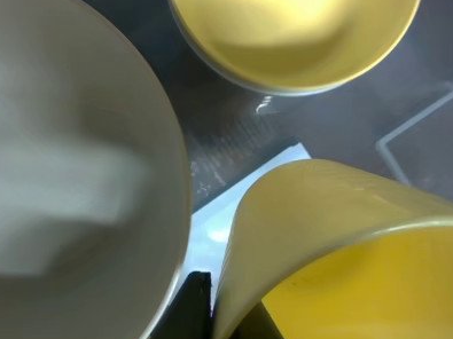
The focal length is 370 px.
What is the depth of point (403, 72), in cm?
23.9
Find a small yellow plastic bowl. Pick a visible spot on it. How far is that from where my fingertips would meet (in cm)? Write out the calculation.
Where the fingertips would meet: at (205, 290), depth ≈ 9.5 cm
Small yellow plastic bowl: at (294, 16), depth ≈ 21.2 cm
Forward = object depth - fingertip depth = 21.2 - 9.5 = 11.7 cm
Right of the fingertips ≈ 5.0 cm
Down from the fingertips ≈ -11.5 cm
Straight-line distance = √(forward² + right² + down²) = √(11.7² + 5.0² + (-11.5)²) = 17.2 cm
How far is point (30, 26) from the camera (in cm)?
15.2
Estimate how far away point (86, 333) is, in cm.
15.8
